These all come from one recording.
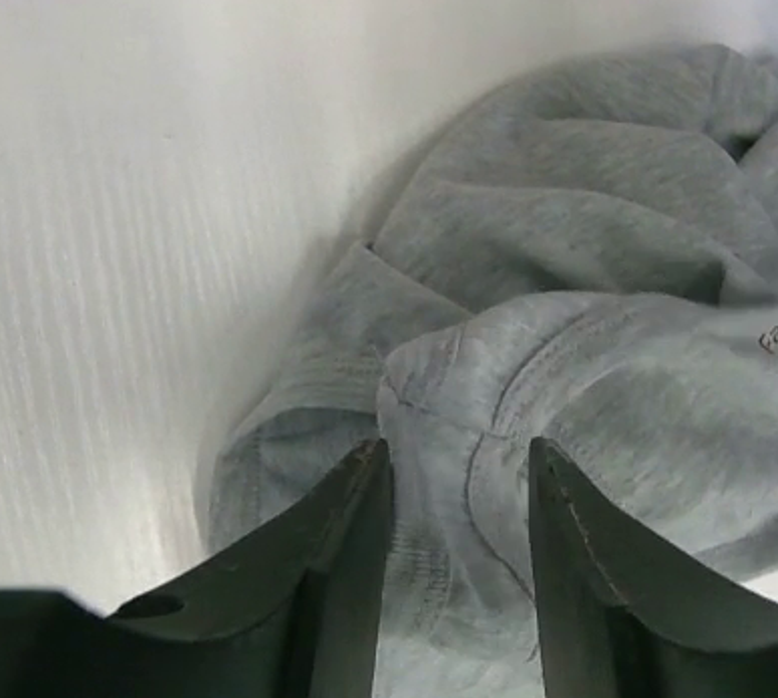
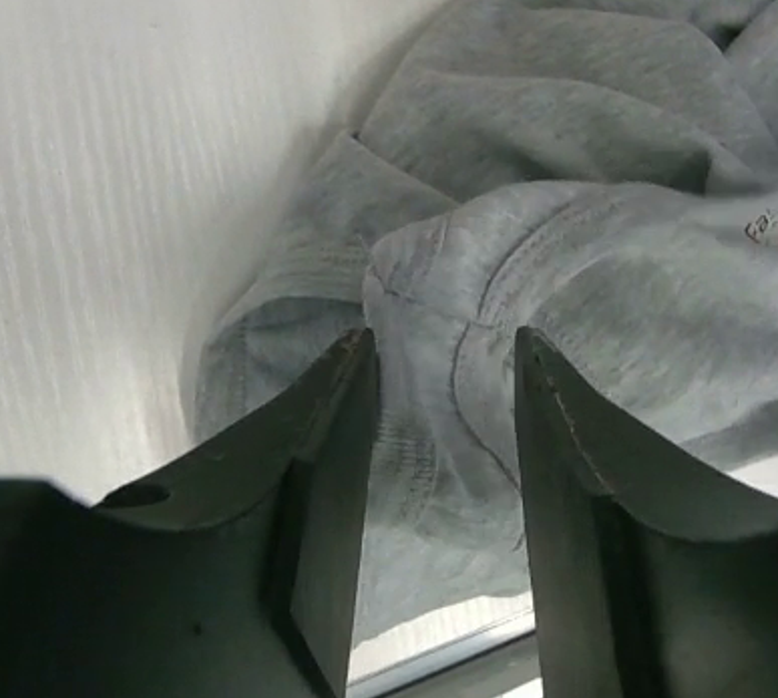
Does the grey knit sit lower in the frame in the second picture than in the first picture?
no
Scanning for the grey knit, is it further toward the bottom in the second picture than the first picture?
no
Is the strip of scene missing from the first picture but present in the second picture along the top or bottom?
bottom
